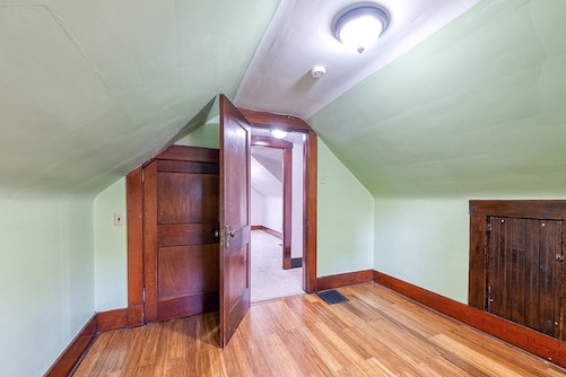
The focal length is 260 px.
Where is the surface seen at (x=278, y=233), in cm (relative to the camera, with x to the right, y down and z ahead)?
(-8, 125, 697)

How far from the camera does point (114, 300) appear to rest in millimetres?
2261

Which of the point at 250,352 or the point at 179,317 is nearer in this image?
the point at 250,352

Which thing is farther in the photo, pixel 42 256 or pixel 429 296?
pixel 429 296

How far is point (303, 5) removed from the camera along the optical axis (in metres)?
1.29

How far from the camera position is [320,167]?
9.96 ft

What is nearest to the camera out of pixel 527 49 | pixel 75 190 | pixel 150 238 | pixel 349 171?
pixel 527 49

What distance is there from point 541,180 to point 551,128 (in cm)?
47

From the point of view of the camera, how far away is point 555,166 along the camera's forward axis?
4.94 ft

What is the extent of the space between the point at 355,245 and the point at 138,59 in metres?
2.88

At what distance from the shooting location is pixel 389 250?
3.00 metres

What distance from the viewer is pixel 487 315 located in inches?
77.2

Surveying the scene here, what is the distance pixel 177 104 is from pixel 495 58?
1753 millimetres

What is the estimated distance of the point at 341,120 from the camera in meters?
2.49

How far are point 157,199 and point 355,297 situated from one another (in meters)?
2.26

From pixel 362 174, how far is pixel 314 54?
1.70m

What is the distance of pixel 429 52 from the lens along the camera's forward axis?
1.46 m

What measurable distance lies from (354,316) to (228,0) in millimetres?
2476

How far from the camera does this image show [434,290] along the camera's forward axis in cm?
241

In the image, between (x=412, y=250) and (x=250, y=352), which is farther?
(x=412, y=250)

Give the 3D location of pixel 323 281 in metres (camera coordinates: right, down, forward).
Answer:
(0.50, 1.12, 2.98)

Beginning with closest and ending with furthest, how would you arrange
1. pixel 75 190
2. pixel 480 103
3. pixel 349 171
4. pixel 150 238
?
pixel 480 103 → pixel 75 190 → pixel 150 238 → pixel 349 171

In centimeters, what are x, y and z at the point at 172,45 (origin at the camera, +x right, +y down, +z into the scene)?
(-41, -53, 104)
